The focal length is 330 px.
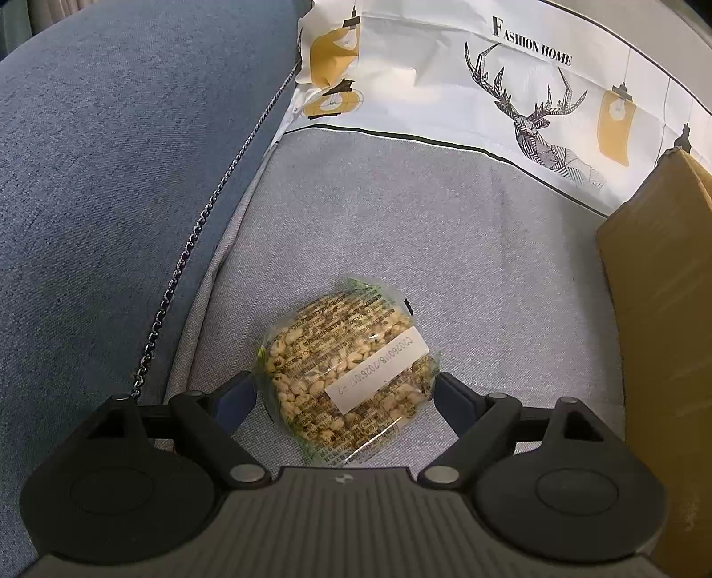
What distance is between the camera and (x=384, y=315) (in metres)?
0.152

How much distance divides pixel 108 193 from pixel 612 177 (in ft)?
1.597

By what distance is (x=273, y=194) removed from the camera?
0.774ft

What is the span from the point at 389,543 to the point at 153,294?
14.5 cm

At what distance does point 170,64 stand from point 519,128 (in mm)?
362

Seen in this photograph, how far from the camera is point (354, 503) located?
0.176ft

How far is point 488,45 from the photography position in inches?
11.21

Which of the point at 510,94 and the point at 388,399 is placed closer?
the point at 388,399

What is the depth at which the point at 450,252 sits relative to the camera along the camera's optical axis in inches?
8.60

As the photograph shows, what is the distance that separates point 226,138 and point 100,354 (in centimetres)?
15.0

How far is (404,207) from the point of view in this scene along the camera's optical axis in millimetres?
233

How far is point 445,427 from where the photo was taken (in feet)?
0.550

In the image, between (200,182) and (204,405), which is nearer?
(204,405)

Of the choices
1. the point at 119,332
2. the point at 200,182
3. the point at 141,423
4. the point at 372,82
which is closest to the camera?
the point at 141,423

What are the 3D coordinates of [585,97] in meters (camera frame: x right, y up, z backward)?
(0.325, 0.273, -0.298)

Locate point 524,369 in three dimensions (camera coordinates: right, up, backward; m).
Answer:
(0.113, -0.045, -0.185)

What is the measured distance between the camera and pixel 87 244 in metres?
0.089

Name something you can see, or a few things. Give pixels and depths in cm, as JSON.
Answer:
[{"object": "grey sofa seat", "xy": [467, 249], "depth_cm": 22.1}]
